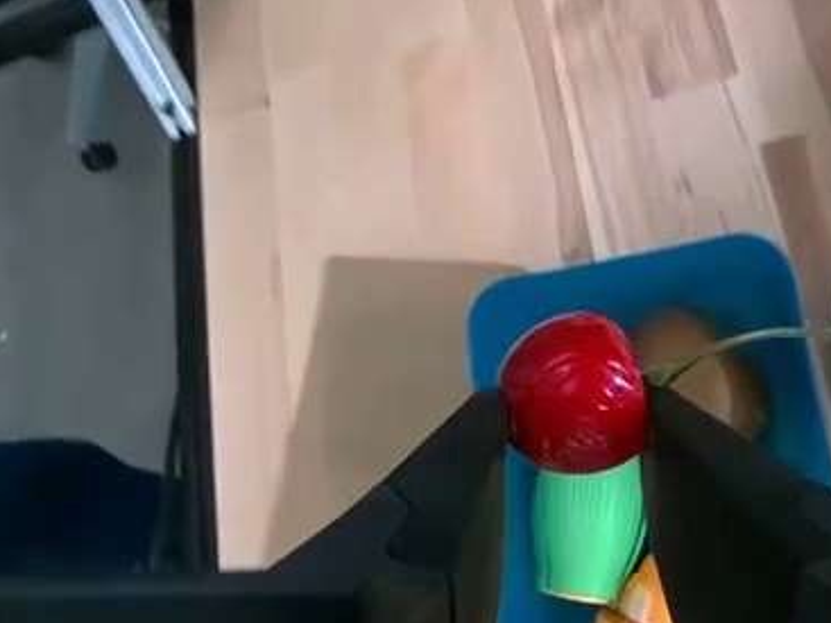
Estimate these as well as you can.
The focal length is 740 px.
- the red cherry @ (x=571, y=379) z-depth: 9.9 cm.
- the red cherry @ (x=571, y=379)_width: 1.9 cm.
